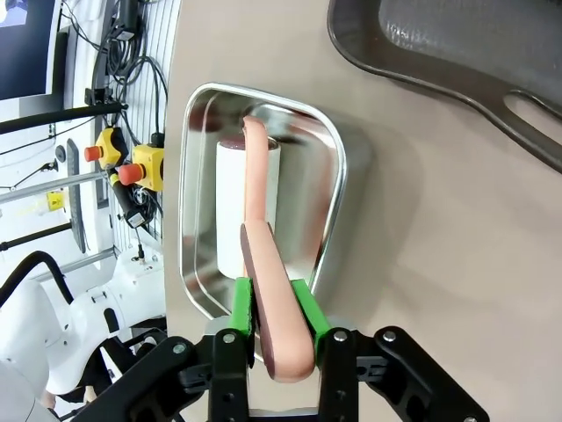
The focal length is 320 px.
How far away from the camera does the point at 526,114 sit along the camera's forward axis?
0.415 ft

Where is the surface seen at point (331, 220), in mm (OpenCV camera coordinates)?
(25, 1, 158)

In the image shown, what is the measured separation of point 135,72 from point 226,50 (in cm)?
48.6

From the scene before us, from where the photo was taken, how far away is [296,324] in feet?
0.37

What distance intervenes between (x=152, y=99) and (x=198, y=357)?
2.004ft

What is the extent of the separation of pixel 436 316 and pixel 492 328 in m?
0.04

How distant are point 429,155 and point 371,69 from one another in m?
0.06

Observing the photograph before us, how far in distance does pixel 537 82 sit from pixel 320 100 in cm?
13.9

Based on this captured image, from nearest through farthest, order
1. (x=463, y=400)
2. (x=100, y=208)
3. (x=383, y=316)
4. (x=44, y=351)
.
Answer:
1. (x=463, y=400)
2. (x=383, y=316)
3. (x=44, y=351)
4. (x=100, y=208)

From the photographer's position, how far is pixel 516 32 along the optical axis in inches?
4.45

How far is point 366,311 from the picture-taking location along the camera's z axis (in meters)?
0.22

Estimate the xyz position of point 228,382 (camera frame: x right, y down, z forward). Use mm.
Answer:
(-15, 46, 81)

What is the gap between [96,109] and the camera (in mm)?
543

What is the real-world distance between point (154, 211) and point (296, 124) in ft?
1.82

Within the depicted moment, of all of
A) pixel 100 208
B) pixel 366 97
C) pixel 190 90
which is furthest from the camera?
pixel 100 208

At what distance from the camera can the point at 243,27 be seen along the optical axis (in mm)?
228

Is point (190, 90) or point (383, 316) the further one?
point (190, 90)

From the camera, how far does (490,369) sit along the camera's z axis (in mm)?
168

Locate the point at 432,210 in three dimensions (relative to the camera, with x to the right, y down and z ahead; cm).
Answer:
(9.0, -0.4, 17.6)

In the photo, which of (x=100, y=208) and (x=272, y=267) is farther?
(x=100, y=208)

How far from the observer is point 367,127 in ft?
0.62

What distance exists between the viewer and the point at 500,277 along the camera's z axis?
156mm
